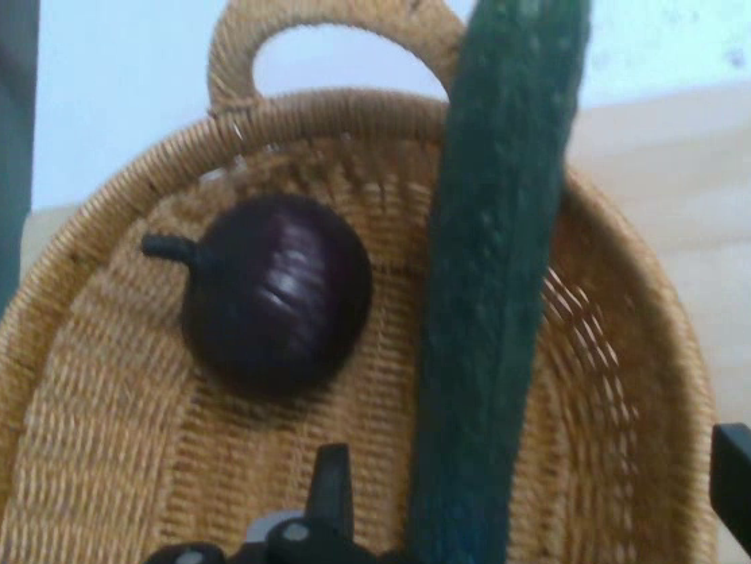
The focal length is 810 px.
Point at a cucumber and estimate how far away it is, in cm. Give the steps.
Position in the image: (513, 108)
Edge pixels: (428, 281), (540, 298)
Span in the image = √((540 - 428)² + (298 - 281)²) = 113 px
Real span ≈ 3.5 cm
Depth = focal length × real span / span in the image = 810 × 3.5 / 113 = 25.1 cm
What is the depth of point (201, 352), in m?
0.30
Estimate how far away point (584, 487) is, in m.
0.30
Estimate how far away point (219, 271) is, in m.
0.29
